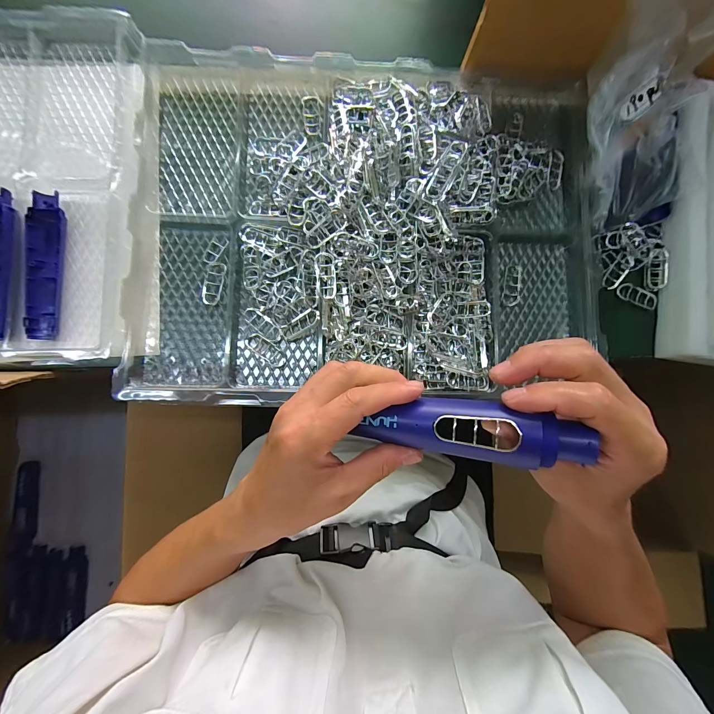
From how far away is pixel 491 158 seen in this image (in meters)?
0.390

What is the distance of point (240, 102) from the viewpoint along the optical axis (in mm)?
407

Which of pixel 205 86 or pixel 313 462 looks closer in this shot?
pixel 313 462

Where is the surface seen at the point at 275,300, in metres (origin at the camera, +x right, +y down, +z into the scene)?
(-0.098, -0.067, 0.379)

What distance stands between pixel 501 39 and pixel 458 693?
2.188ft

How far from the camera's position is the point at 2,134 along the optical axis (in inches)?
15.23

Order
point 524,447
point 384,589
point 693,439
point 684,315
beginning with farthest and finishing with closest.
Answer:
point 693,439, point 684,315, point 384,589, point 524,447

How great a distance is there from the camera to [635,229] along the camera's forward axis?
40.4 cm

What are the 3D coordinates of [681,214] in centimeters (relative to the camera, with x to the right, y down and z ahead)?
(40.7, -17.9, 39.6)

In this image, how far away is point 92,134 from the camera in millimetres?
390

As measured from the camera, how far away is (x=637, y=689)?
0.242 metres

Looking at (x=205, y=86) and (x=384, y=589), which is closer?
(x=384, y=589)

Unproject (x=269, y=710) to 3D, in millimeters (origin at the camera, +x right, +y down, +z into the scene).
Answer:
(-55, 221, 197)

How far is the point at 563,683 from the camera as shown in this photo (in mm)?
202

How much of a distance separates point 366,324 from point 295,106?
1.007 feet

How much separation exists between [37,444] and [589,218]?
1.063 metres

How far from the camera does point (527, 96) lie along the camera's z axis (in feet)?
1.454

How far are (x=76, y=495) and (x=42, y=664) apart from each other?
1.651 feet

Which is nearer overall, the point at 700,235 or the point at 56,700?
the point at 56,700

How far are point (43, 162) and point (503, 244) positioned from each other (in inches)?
22.85

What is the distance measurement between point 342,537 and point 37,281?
44.7cm

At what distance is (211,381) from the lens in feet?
1.200

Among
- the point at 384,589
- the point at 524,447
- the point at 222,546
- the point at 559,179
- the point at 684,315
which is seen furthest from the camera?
the point at 559,179
